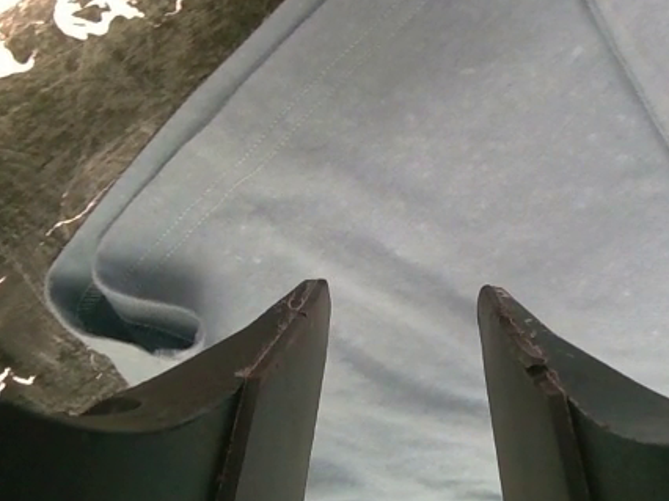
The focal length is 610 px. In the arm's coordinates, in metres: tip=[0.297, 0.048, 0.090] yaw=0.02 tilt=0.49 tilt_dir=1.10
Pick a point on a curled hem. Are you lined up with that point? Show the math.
Curled hem: pixel (126, 305)
Going straight down, the gripper lands at: (350, 182)
Offset right in the picture: about -0.081 m
Offset up in the picture: about -0.035 m
Picture right, in the arm's axes = (cos(yaw), sin(yaw)) = (cos(0.02), sin(0.02)) = (1.000, 0.020)
Picture up, in the arm's axes = (-sin(yaw), cos(yaw)) = (-0.020, 1.000)
Move = offset right * picture right + offset up * picture up = -0.081 * (1.000, 0.020) + (-0.035) * (-0.020, 1.000) = (-0.080, -0.037) m
Goal = tip + move = (0.297, 0.048) + (-0.080, -0.037) = (0.217, 0.011) m
Distance to move = sqrt((-0.080)^2 + (-0.037)^2) = 0.088 m
Lined up (within 0.02 m)? 0.088 >= 0.02, so no
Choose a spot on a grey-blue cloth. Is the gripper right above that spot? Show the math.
Grey-blue cloth: pixel (534, 123)
Going straight down, the gripper lands at: (350, 182)
Offset right in the picture: about 0.069 m
Offset up in the picture: about 0.019 m
Picture right, in the arm's axes = (cos(yaw), sin(yaw)) = (cos(0.02), sin(0.02)) = (1.000, 0.020)
Picture up, in the arm's axes = (-sin(yaw), cos(yaw)) = (-0.020, 1.000)
Move = offset right * picture right + offset up * picture up = 0.069 * (1.000, 0.020) + 0.019 * (-0.020, 1.000) = (0.069, 0.020) m
Goal = tip + move = (0.297, 0.048) + (0.069, 0.020) = (0.366, 0.068) m
Distance to move = sqrt(0.069^2 + 0.020^2) = 0.072 m
Lined up (within 0.02 m)? 0.072 >= 0.02, so no
